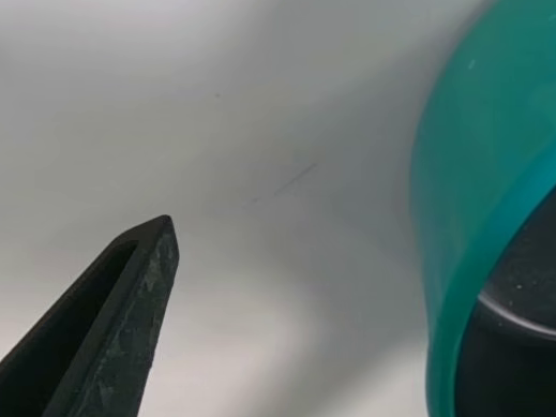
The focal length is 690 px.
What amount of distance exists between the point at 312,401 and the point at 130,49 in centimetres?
10.2

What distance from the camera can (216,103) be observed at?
148 millimetres

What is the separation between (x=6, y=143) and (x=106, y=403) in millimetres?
82

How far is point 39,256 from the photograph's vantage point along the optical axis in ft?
0.557

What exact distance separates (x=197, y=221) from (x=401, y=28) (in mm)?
62

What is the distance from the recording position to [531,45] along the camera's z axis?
0.098m

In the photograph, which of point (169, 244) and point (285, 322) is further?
point (285, 322)

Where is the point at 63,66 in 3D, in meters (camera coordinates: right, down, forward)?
(-0.042, -0.028, 0.147)

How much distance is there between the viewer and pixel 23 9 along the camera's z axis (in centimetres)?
14.2

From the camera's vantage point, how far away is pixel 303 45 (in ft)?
0.462

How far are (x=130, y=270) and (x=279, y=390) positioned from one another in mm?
89

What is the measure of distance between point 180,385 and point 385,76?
0.099m

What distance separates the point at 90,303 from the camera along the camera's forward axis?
103 mm

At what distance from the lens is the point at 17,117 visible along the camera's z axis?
0.502ft

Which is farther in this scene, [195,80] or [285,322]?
[285,322]

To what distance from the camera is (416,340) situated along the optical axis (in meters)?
0.176

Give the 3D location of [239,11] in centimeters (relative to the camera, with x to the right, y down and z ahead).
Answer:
(-0.7, -3.8, 13.9)

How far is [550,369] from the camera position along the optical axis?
6.16 inches

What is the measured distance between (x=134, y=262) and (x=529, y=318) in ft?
0.334

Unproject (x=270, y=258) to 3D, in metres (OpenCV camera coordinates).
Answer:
(-0.001, 0.012, 0.166)
